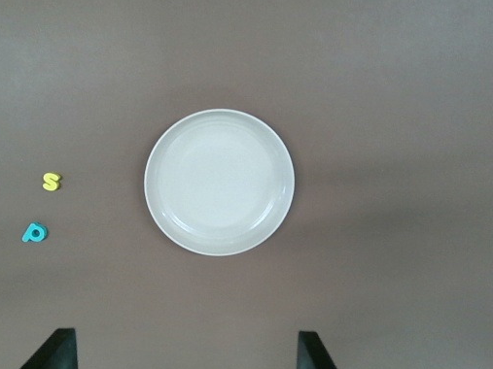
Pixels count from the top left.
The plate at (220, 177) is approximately 19.7 centimetres in width.
